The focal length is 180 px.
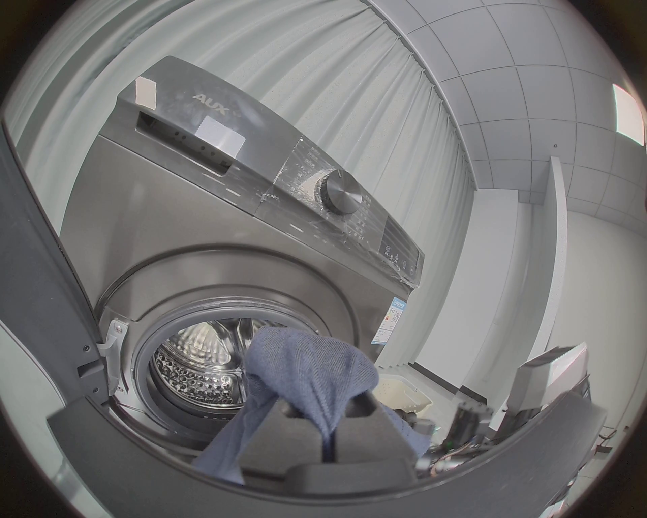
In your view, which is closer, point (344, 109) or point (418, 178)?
point (344, 109)

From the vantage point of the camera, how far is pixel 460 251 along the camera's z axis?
2.003 m

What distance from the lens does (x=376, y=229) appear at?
27.2cm

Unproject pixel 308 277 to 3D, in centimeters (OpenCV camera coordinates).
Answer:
(-2.1, 2.6, 23.7)

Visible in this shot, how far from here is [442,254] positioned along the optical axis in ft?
5.453

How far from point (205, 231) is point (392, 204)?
113.9cm

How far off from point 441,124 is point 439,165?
1.804 ft

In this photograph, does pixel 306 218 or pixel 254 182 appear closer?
pixel 254 182

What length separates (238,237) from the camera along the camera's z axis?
0.576ft

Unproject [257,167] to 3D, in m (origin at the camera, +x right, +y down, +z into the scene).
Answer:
(-0.067, -0.093, 0.160)

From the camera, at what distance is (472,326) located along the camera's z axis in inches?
64.53

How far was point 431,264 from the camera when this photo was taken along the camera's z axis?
1539 mm

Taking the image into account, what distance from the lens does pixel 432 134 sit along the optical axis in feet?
4.139

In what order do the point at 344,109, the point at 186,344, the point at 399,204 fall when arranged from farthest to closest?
the point at 399,204, the point at 344,109, the point at 186,344

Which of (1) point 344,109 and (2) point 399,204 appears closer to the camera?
(1) point 344,109

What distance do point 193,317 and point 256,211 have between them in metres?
0.141

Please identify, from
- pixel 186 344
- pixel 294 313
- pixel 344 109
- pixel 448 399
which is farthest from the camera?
pixel 448 399

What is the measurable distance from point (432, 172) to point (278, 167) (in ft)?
5.488

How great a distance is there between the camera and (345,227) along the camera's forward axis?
23.3 cm

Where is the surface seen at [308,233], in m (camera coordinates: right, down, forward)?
(-0.019, -0.031, 0.213)

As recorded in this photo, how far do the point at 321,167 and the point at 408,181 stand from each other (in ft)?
3.968

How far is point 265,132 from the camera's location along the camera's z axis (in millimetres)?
161

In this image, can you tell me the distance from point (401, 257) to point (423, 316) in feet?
5.940
